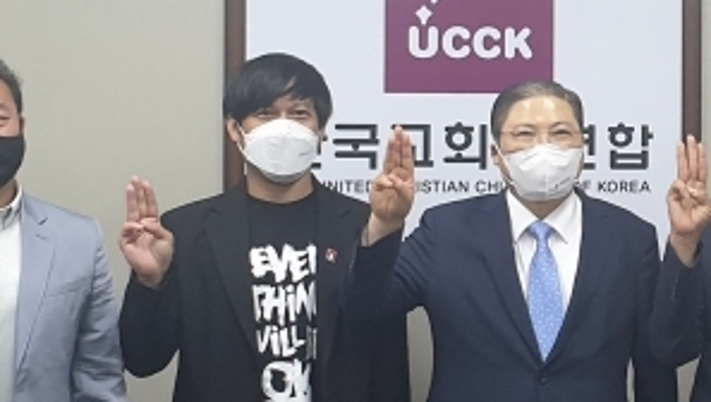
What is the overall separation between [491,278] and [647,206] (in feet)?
3.04

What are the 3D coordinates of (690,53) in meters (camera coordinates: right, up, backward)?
(0.98, 0.43, -3.60)

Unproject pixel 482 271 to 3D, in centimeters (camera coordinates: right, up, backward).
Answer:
(30, -16, -290)

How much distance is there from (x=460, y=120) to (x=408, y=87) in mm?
183

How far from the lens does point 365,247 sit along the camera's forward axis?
276cm

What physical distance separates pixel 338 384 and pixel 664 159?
1.29m

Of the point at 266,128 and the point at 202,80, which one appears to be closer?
the point at 266,128

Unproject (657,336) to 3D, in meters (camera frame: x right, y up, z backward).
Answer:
(0.67, -0.30, -2.73)

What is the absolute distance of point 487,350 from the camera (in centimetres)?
286

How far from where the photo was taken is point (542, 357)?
9.27 ft

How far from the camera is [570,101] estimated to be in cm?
295

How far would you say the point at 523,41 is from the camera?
12.0 ft

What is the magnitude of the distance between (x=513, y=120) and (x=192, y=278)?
0.84 m

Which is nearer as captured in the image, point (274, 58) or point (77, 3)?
point (274, 58)

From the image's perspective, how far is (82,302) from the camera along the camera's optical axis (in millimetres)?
2876

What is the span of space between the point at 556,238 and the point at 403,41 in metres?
0.98

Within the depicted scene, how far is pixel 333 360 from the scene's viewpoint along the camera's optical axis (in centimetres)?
294

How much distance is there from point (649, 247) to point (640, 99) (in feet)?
2.63

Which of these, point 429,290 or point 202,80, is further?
point 202,80

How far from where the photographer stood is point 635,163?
142 inches

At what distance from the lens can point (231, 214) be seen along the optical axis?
3031 mm
